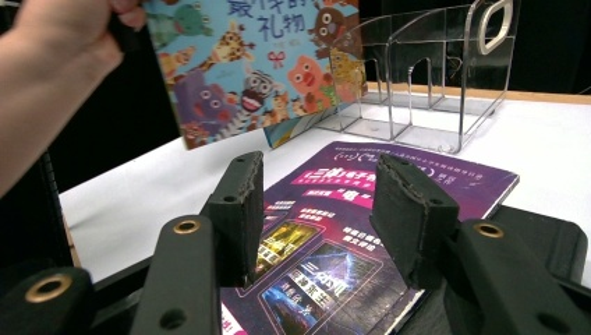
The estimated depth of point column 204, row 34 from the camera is 13 in.
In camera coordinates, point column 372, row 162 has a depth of 10 in.
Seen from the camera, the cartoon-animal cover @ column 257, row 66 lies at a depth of 15 in.
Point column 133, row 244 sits 13 in from the camera.
